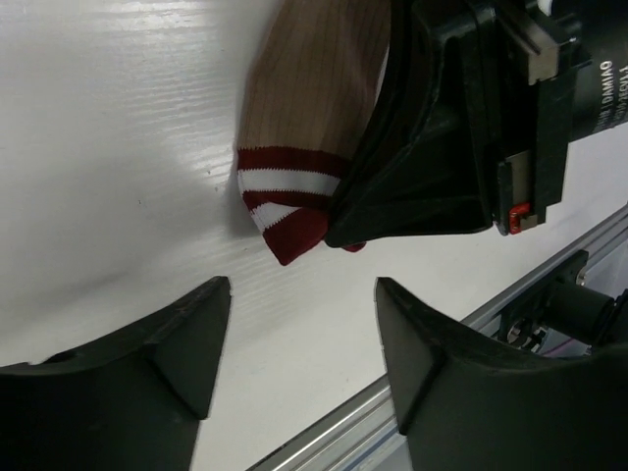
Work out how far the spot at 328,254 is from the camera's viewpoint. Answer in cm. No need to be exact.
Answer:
23 cm
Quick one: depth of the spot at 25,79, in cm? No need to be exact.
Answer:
12 cm
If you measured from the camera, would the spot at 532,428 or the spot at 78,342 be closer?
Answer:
The spot at 532,428
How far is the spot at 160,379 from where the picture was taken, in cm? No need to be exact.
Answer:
9 cm
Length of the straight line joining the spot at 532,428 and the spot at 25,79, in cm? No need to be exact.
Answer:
16 cm
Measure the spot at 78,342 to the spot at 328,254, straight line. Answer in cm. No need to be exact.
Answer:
13 cm
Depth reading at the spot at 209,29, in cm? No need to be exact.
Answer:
15 cm
